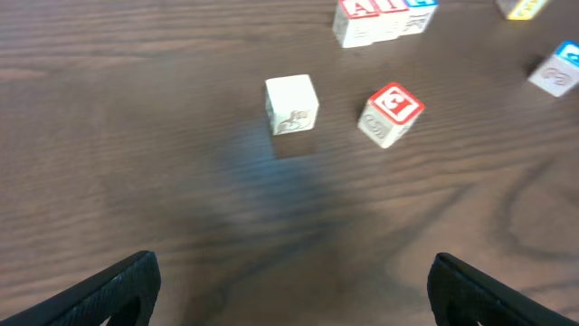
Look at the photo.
[request] Which direction, up or down in its own view, must the hand go to point right at the cube near [292, 104]?
[reply] Up
[request] How deep is the cube near [292, 104] relative to the fingertips, in the gripper's pointing direction in m? A rough figure will do.
[reply] Around 0.12 m
[request] What's the spacing between the jaw tips and the block near [393, 110] in m? A rough figure will do.
[reply] Around 0.15 m
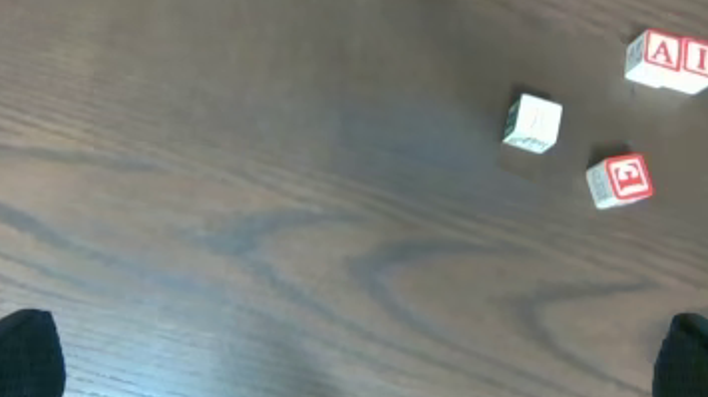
[request] How deep is the cube near [533, 126] relative to the fingertips, in the gripper's pointing direction in m? A rough figure will do.
[reply] Around 0.33 m
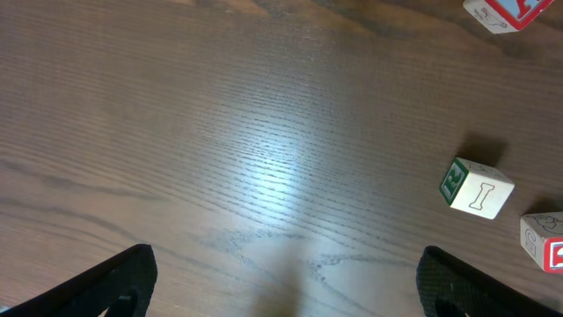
[request] How deep is the cube near [540, 224] relative to the fingertips, in the gripper's pointing direction in m? A rough figure will do.
[reply] Around 0.10 m
